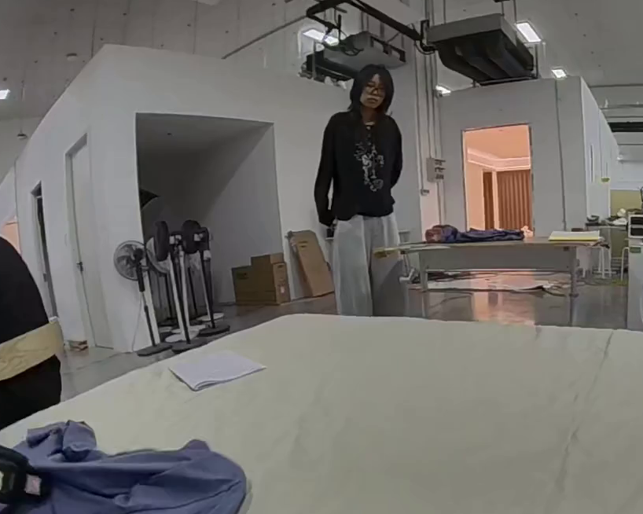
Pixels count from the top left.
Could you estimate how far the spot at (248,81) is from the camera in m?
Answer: 5.56
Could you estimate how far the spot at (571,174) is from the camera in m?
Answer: 5.91
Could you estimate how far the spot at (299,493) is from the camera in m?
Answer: 0.42
